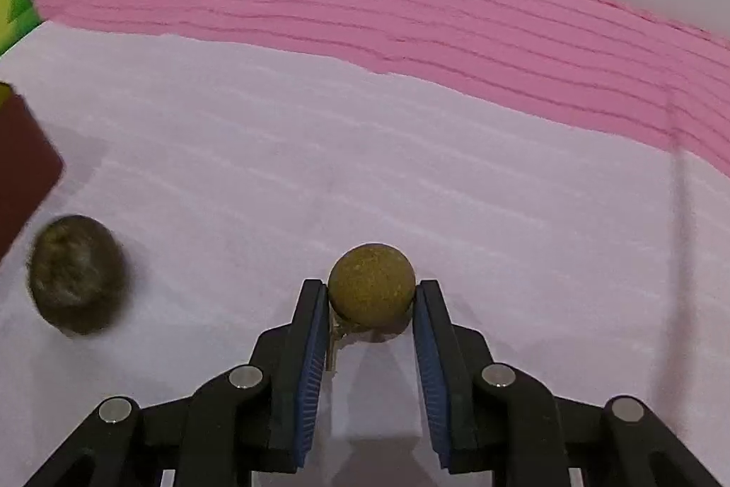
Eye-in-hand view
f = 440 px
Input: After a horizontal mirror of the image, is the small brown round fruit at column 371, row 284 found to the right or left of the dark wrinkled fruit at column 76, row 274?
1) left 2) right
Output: 1
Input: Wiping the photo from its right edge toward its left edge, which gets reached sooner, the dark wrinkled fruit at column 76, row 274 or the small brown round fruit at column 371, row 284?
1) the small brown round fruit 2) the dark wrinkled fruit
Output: 1
